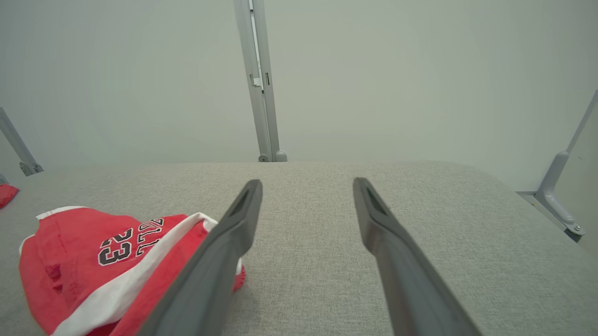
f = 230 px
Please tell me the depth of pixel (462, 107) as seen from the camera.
26.5 inches
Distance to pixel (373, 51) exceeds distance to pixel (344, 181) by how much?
9.4 inches
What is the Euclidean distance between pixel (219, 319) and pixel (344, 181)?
13.5 inches
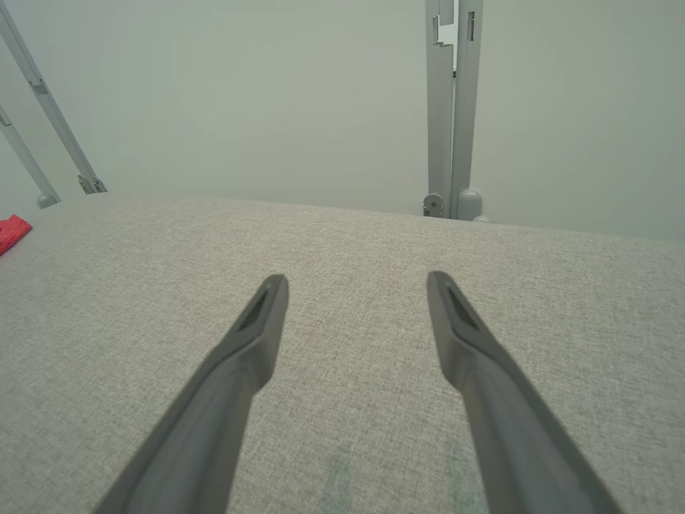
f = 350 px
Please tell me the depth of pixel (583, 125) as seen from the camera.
18.7 inches
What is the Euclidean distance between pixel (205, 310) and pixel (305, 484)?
5.4 inches
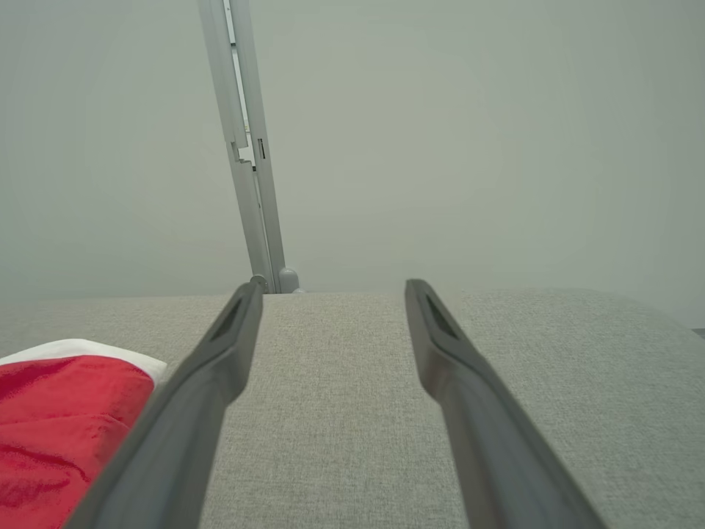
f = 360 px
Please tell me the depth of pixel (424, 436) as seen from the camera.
9.3 inches
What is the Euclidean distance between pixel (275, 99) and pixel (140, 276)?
18.2 inches
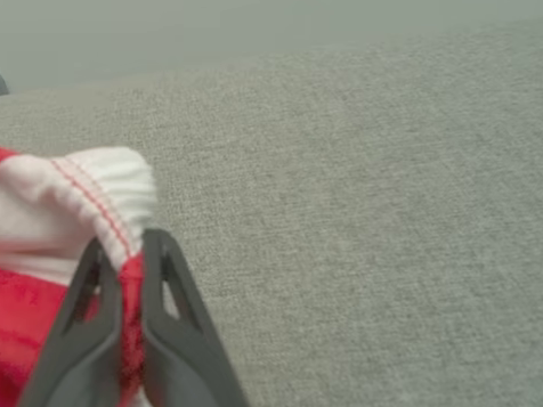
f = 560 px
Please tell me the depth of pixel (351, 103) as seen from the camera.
10.0 inches
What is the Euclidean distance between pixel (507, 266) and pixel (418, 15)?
20.1 inches
